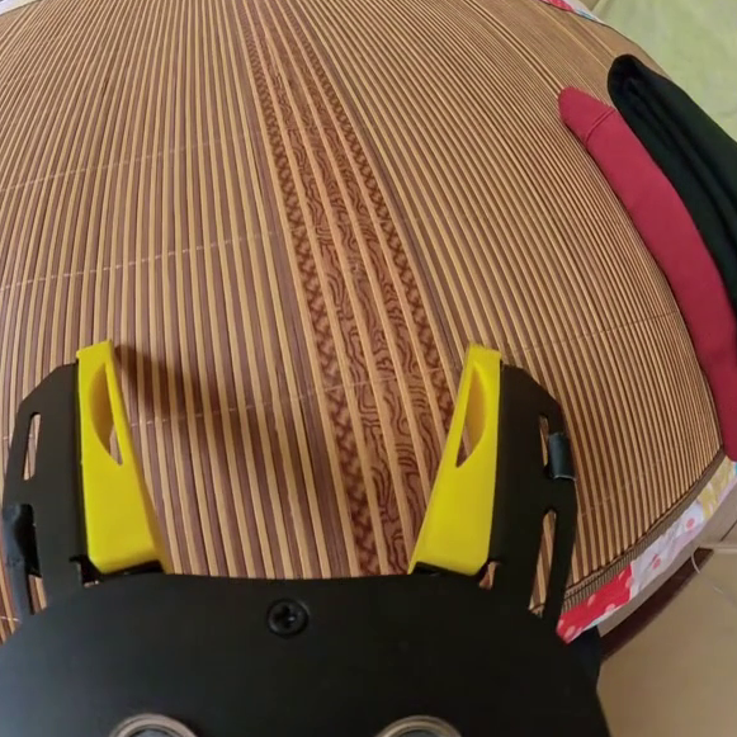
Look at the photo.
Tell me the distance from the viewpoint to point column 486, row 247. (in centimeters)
21.5 cm
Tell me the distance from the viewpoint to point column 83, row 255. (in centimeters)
15.6 cm
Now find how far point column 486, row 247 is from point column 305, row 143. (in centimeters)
13.9 cm
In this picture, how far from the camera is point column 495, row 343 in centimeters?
19.8 cm
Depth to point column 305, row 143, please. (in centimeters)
21.1 cm
